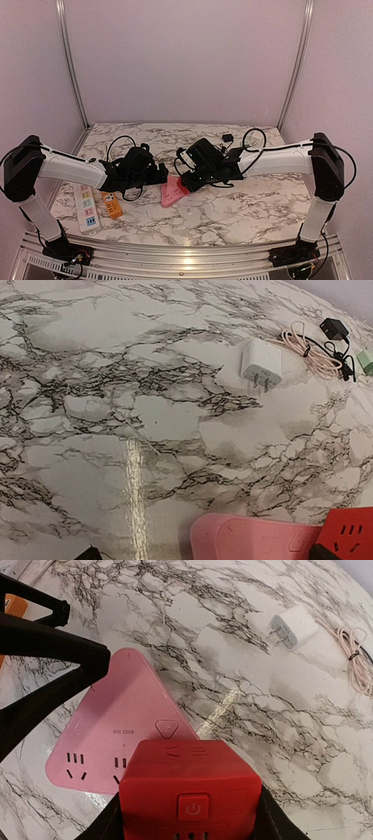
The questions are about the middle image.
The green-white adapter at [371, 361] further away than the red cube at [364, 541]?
yes
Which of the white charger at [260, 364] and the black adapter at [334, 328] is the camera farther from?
The farther one is the black adapter.
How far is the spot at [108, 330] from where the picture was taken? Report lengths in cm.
That's 22.6 cm.
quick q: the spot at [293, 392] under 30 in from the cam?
yes
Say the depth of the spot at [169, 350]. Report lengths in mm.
It's about 236 mm away.
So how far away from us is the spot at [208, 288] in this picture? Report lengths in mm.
About 313 mm from the camera.
